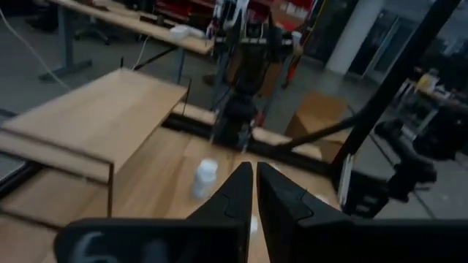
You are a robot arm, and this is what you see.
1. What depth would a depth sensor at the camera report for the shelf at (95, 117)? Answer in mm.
442
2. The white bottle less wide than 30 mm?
nope
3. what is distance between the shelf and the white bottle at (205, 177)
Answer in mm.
247
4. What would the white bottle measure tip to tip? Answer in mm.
94
